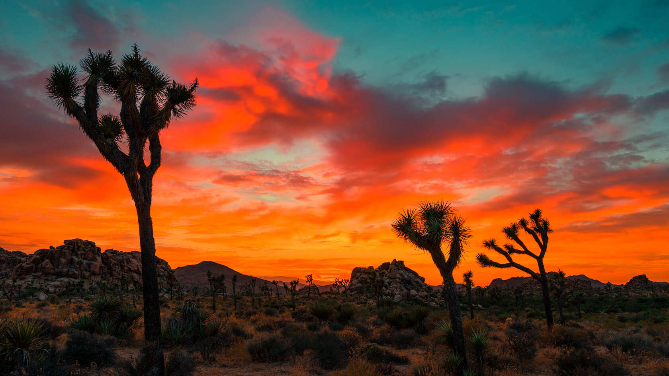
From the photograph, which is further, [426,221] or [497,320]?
[497,320]

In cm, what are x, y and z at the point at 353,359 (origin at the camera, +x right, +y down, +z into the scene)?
(68, 627, 1234)

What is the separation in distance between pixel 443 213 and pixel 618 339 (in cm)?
1168

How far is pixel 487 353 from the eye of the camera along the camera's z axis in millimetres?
13086

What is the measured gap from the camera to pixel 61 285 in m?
77.9

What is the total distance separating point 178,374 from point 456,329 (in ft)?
31.7

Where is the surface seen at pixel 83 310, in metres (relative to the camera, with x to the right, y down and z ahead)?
(-21.22, 10.42, 28.52)

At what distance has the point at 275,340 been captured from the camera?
14.3m

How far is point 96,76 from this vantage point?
13.1 metres

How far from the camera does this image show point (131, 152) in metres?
12.4

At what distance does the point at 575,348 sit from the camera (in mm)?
15430

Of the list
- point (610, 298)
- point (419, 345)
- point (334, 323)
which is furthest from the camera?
point (610, 298)

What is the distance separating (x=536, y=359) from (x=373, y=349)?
7.22 m

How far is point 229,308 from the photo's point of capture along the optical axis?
42.4 m

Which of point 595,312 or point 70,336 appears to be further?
point 595,312

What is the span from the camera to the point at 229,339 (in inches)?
603

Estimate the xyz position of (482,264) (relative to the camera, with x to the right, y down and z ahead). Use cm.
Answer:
(1047, 541, 2384)

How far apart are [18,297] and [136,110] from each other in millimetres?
70423

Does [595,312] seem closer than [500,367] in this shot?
No

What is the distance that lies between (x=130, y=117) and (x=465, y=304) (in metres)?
62.7

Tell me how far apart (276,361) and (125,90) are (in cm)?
1199

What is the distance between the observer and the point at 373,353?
13.2 m

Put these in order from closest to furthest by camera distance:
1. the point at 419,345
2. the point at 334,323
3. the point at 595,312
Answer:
1. the point at 419,345
2. the point at 334,323
3. the point at 595,312
